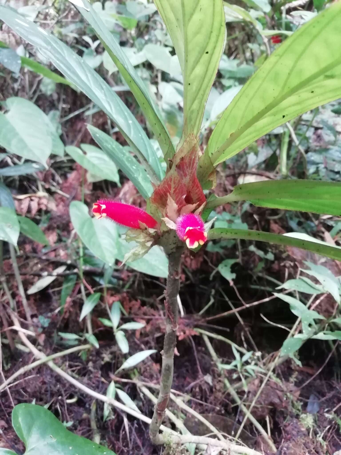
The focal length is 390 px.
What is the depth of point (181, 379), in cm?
31.5
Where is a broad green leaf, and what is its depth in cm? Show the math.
Location: (123, 161)
Edge pixels: (90, 125), (151, 194)
Apparent size = sqrt((151 - 90)^2 + (194 - 125)^2) = 92 px
True size: about 5.4 cm
Distance from the camera = focal length * true size / apparent size = 390 * 5.4 / 92 = 22.9 cm
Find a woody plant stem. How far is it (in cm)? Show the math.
Location: (168, 343)
Edge pixels: (157, 442), (177, 244)
Apparent size = sqrt((177 - 157)^2 + (442 - 244)^2) = 199 px
True size: about 9.6 cm
Distance from the camera = focal length * true size / apparent size = 390 * 9.6 / 199 = 18.8 cm
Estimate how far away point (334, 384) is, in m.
0.306
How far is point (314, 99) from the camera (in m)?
0.138
